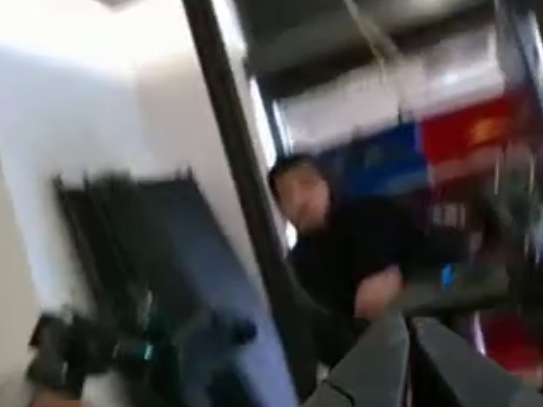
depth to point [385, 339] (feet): 0.3
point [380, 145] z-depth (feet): 10.8
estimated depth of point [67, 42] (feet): 8.5
